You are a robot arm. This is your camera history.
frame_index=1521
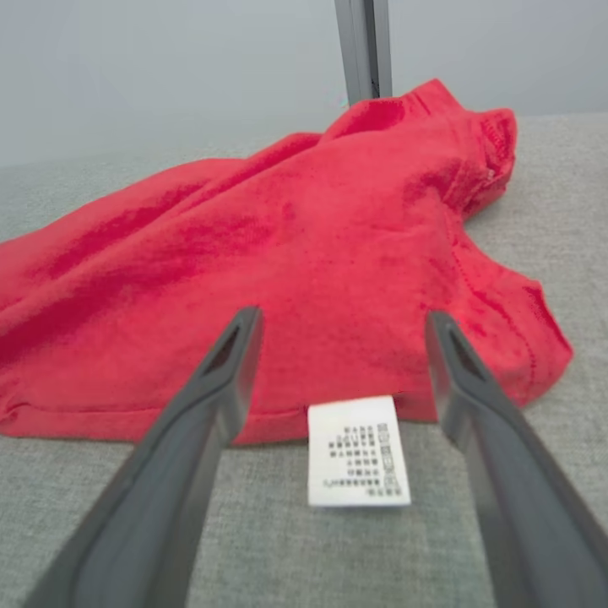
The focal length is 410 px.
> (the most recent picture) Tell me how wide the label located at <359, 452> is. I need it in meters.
0.026m
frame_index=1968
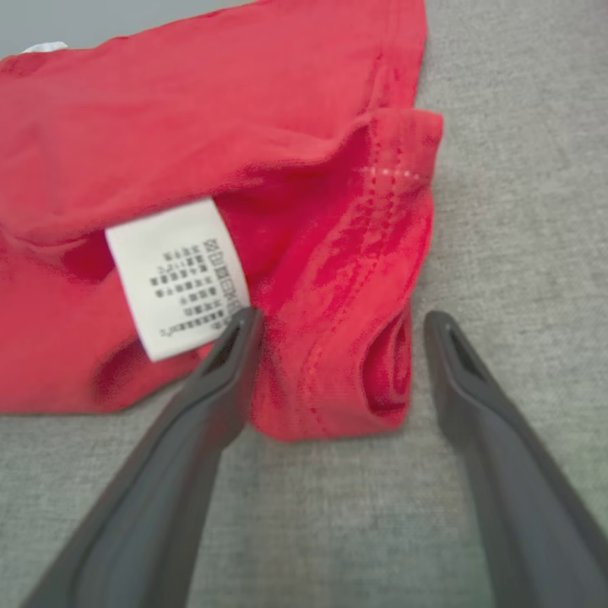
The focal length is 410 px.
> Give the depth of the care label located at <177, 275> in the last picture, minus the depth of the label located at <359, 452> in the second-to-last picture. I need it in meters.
-0.021m
